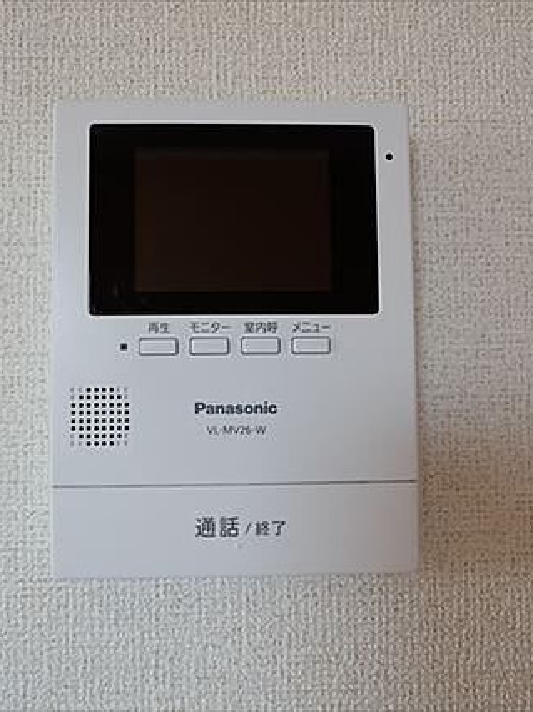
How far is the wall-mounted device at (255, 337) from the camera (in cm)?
26.9
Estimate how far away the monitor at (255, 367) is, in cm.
26.9
